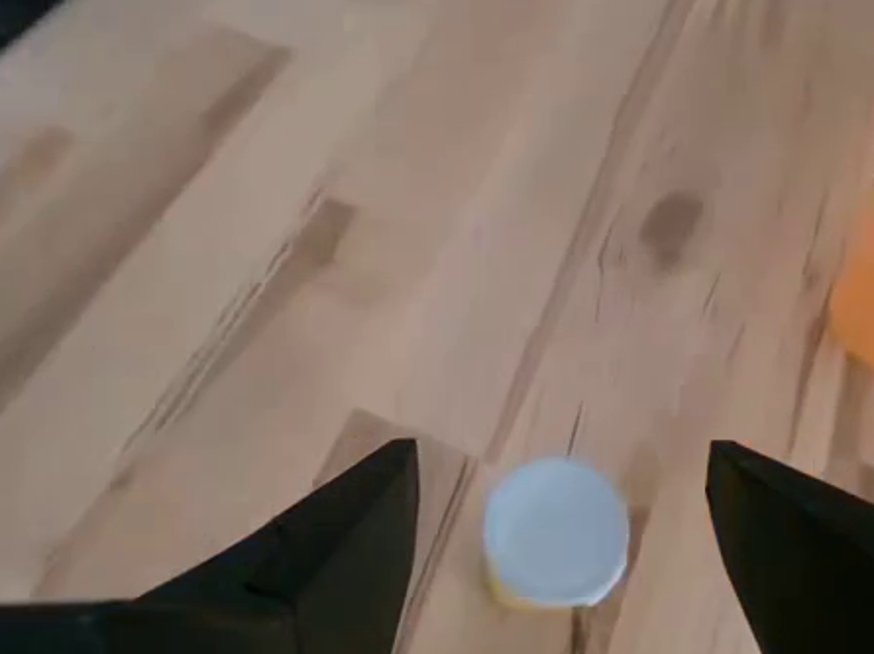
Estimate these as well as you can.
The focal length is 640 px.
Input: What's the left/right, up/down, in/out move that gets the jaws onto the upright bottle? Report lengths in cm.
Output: 0.3cm left, 1.3cm down and 0.1cm back to reach the upright bottle.
